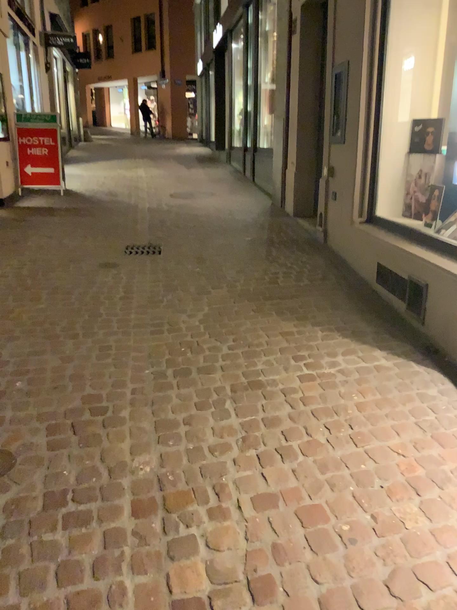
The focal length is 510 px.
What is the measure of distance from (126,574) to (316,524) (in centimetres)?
62

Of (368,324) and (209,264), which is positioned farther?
(209,264)

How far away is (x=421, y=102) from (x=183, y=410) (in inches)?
123

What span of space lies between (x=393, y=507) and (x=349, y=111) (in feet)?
11.1

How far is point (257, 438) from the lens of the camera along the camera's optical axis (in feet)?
6.95

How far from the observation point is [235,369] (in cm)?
267

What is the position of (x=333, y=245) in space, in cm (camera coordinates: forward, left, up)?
(474, -98, 49)

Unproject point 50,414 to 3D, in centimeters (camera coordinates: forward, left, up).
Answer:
(228, 80, -52)

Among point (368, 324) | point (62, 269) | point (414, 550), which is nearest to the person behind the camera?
point (414, 550)

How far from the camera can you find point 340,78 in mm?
4301

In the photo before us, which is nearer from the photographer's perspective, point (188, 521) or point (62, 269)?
point (188, 521)

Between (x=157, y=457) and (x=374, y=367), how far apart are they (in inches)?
49.0

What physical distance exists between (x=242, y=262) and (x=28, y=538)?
3.11 meters

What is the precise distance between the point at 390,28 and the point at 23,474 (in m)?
3.85

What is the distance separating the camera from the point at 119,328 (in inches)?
124

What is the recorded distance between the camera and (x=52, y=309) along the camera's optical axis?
134 inches

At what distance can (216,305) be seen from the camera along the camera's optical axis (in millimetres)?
3523

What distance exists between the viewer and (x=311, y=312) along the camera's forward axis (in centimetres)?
336

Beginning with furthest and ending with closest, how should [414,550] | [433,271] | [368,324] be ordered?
[368,324] > [433,271] > [414,550]

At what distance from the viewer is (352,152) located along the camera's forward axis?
14.0ft

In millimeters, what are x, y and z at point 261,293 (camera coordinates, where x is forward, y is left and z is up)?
(3717, -251, 38)

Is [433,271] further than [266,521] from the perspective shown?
Yes

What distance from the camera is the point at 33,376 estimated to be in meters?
2.59
